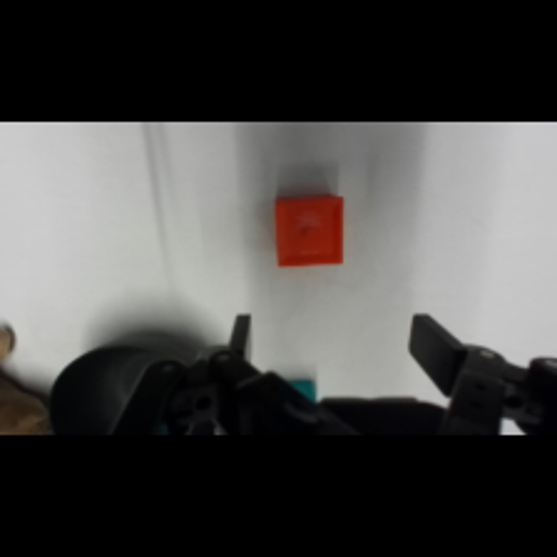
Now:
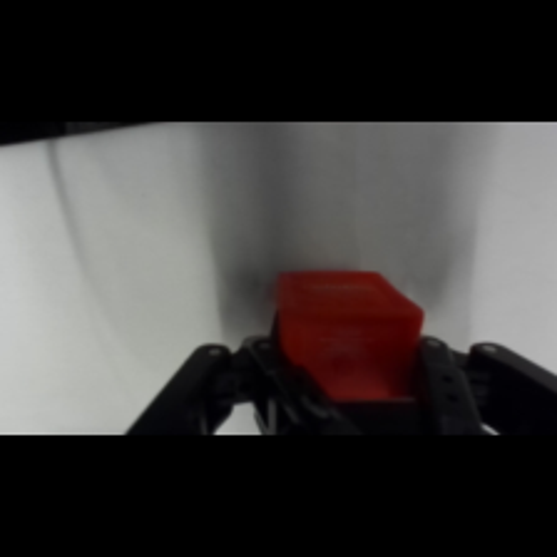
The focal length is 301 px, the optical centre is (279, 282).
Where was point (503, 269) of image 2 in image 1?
[401, 187]
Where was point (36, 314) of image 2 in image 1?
[118, 207]
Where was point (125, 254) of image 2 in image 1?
[176, 170]
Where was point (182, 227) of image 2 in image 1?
[211, 154]
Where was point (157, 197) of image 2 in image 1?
[197, 134]
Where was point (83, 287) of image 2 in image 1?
[149, 190]
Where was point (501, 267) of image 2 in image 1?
[400, 185]
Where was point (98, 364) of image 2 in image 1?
[155, 242]
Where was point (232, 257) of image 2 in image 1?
[241, 174]
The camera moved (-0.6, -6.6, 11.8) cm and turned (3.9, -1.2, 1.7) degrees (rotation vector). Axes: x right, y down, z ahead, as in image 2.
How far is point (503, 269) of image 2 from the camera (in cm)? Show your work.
Same point in image 1: (401, 187)
Lens distortion: small
Without the rotation = (401, 187) rotated by (-3.9, 1.2, -1.7) degrees = (403, 205)
Shift in x = 403 − 503 = -100 px
Pixels from centre = 403 − 279 = 124 px
Depth = (focal length × move right − pixels from centre × move ahead) ÷ shift = (301 × (-0.6) − 124 × 11.8) ÷ (-100) = (-180.6 − 1463.2) ÷ (-100) = -1643.8 ÷ (-100) = 16.4 cm
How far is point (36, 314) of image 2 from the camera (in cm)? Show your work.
Same point in image 1: (118, 207)
Lens distortion: small
Without the rotation = (118, 207) rotated by (-3.9, 1.2, -1.7) degrees = (126, 234)
Shift in x = 126 − 36 = 90 px
Pixels from centre = 126 − 279 = -153 px
Depth = (focal length × move right − pixels from centre × move ahead) ÷ shift = (301 × (-0.6) − (-153) × 11.8) ÷ 90 = (-180.6 − (-1805.4)) ÷ 90 = 1624.8 ÷ 90 = 18.1 cm
